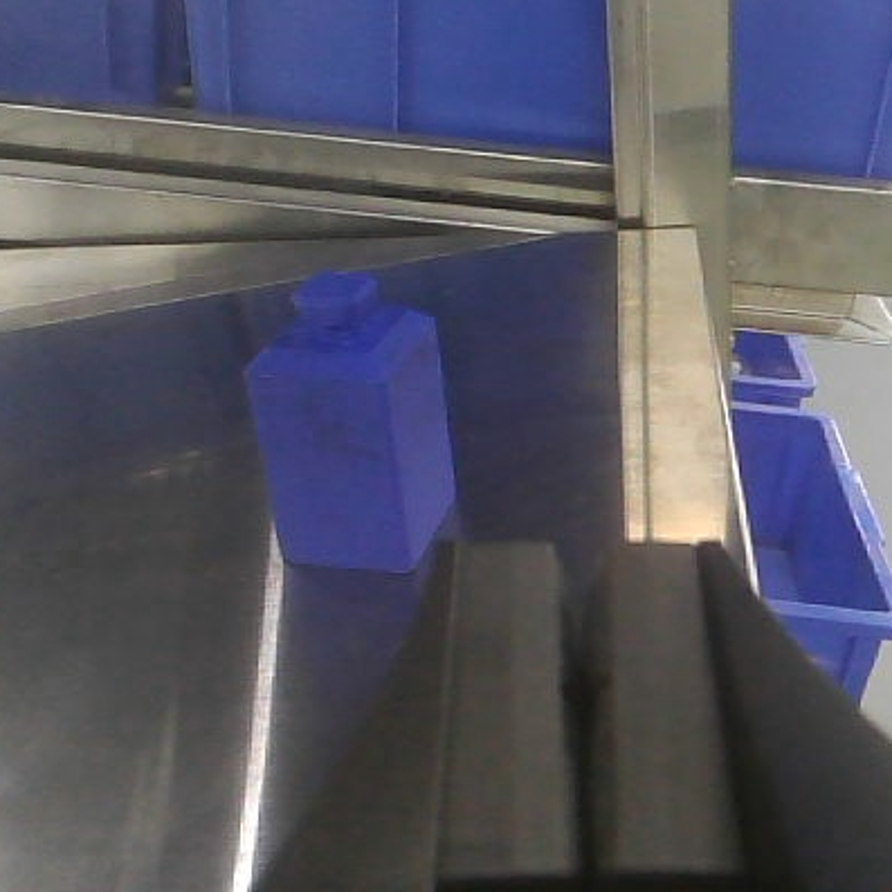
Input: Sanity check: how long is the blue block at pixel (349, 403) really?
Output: 0.090 m
